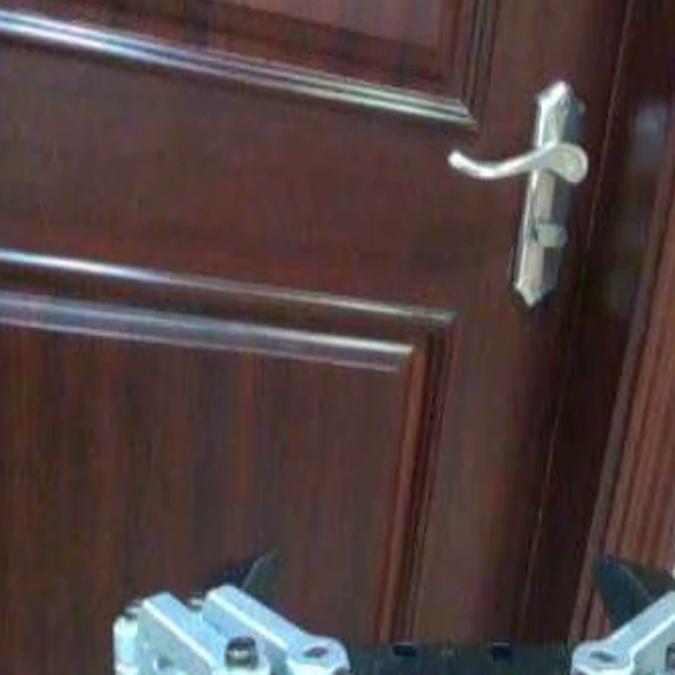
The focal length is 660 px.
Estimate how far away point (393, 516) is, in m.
0.668
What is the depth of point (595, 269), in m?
0.605
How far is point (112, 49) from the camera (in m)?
0.530
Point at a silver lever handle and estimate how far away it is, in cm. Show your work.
Location: (564, 160)
Opposite edges: (449, 162), (587, 162)
Apparent size = 587 - 449 = 138 px
Actual size ≈ 11.8 cm
Distance = focal length · actual size / apparent size = 660 · 11.8 / 138 = 56.4 cm
